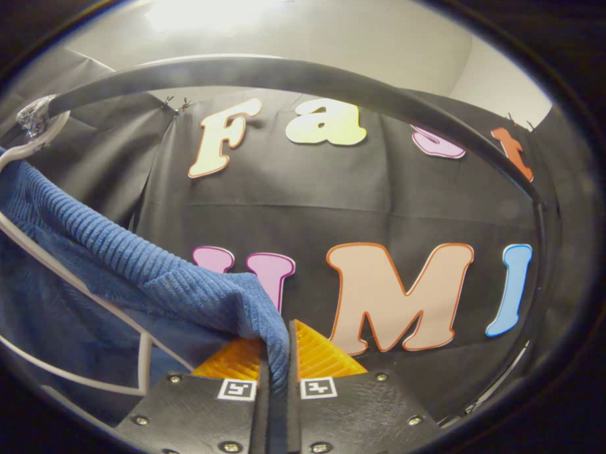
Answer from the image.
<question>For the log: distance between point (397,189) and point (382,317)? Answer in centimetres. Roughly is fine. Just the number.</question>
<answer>33</answer>
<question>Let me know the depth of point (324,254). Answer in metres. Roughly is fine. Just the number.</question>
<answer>0.45</answer>
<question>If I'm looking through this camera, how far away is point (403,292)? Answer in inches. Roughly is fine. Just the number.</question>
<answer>15</answer>
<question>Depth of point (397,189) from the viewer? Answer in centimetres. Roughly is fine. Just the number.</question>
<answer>46</answer>
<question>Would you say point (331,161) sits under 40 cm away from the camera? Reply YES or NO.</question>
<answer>NO</answer>
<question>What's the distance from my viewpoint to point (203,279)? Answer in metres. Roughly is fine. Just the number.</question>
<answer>0.11</answer>
